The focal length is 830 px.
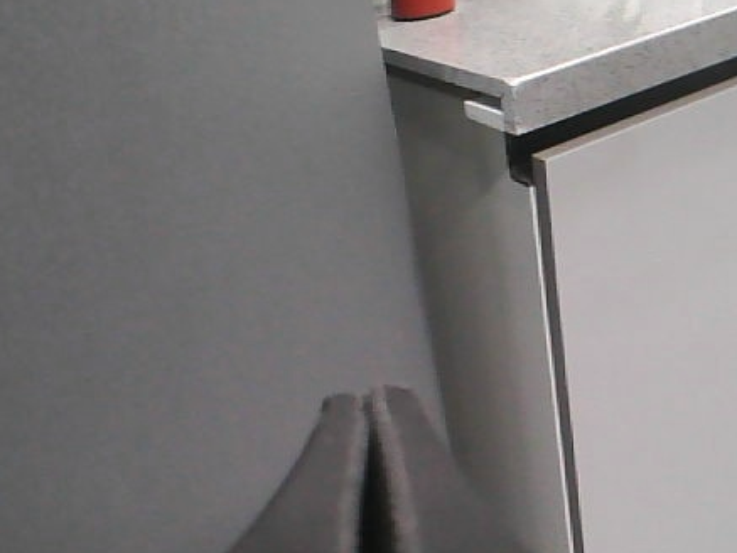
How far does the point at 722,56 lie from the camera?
2.305ft

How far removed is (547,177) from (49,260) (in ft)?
1.262

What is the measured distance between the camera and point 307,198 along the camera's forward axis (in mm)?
602

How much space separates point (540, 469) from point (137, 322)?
0.463m

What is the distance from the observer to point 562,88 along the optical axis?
645mm

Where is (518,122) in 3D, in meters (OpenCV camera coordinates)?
(0.118, -0.121, 0.646)

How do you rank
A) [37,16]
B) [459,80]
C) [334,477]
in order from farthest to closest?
[459,80]
[37,16]
[334,477]

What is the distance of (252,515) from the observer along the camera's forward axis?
0.657 metres

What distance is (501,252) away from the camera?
30.08 inches

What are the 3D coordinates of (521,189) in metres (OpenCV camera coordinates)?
(0.130, -0.074, 0.703)

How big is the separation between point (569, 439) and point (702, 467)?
226 mm

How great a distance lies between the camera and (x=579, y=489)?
0.826 m

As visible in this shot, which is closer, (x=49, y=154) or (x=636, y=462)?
(x=49, y=154)

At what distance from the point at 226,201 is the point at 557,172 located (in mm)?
278

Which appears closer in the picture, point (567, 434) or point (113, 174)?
point (113, 174)

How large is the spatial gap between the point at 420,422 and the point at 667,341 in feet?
2.543

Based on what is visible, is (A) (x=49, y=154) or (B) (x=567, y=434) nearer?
(A) (x=49, y=154)

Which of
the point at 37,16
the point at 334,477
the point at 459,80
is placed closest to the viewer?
the point at 334,477

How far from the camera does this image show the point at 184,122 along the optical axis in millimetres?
521

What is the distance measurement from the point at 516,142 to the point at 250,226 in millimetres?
242

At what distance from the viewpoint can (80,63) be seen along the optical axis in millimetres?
467

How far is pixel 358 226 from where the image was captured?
2.074 ft

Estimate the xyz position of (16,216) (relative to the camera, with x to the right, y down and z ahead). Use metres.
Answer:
(-0.205, -0.035, 0.481)
